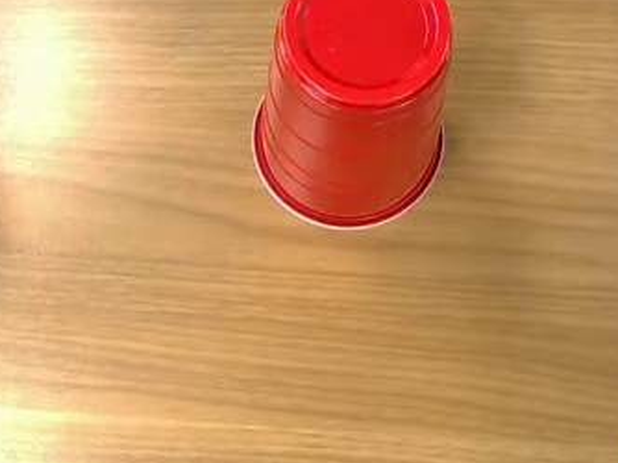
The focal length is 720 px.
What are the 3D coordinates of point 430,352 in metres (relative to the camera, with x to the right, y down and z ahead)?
(0.058, 0.058, 0.349)

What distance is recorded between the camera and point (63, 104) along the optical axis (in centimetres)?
37.5

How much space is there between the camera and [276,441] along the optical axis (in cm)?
33.8

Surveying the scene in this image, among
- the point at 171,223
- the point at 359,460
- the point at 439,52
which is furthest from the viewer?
the point at 171,223

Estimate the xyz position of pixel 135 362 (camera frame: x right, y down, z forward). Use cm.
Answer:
(-8.4, 6.3, 34.5)

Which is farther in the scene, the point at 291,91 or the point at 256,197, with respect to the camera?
the point at 256,197

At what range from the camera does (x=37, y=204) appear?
1.188ft

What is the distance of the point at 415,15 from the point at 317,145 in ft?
0.205

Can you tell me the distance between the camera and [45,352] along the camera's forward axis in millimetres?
345

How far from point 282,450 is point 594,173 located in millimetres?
208

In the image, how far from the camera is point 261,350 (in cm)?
34.8

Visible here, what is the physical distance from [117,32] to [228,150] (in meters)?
0.092

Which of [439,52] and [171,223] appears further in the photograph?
[171,223]

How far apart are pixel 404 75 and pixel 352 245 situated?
0.121m

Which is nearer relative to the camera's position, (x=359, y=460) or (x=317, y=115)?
(x=317, y=115)

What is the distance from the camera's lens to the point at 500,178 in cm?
36.9

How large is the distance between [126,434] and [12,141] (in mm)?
163

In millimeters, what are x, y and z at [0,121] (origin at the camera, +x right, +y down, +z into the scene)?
(-163, -59, 372)

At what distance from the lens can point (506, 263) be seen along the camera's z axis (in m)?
0.359

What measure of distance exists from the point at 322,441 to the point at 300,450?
0.037 ft

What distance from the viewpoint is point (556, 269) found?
359 millimetres

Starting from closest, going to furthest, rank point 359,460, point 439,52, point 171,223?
point 439,52 < point 359,460 < point 171,223

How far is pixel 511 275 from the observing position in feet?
1.173
